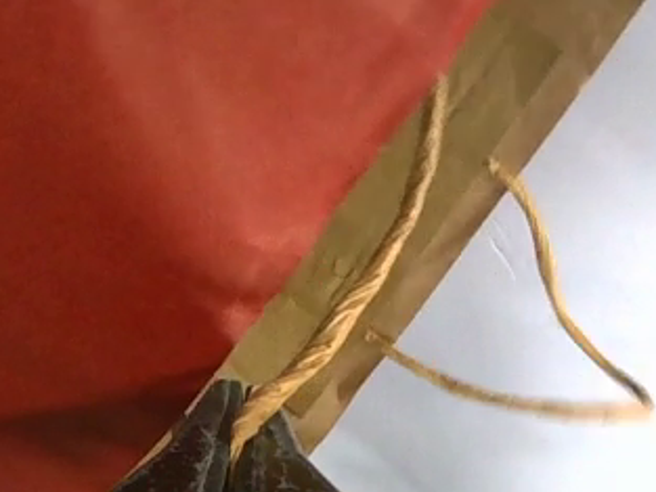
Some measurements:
| point 399,486 z distance from camera | 92cm |
| dist point 654,319 to point 585,329 | 7cm |
| measured depth of point 585,329 | 84cm |
| point 133,488 range from camera | 9cm |
| d(point 133,488, point 638,222) | 80cm |
